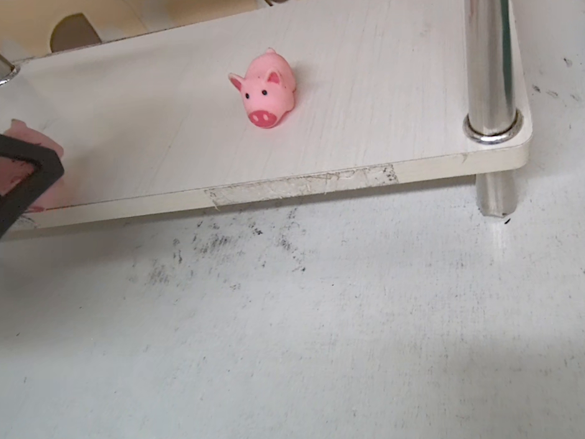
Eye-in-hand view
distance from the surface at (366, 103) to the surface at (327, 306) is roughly 12.7 cm
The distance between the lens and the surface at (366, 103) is 27.6 cm.
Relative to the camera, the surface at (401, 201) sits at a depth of 29.9 cm.
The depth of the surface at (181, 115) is 36.2 cm.
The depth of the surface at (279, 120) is 29.6 cm.
